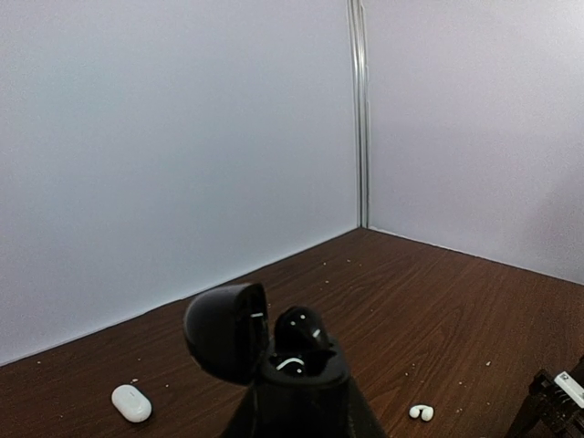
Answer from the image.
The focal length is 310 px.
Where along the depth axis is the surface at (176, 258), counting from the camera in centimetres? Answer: 59.2 cm
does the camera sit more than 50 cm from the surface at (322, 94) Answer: yep
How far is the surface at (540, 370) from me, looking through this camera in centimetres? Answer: 31.2 cm
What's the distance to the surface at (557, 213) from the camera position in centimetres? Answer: 53.6 cm
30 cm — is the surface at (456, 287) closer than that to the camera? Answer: nope
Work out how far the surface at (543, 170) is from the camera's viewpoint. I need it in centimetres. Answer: 54.3 cm
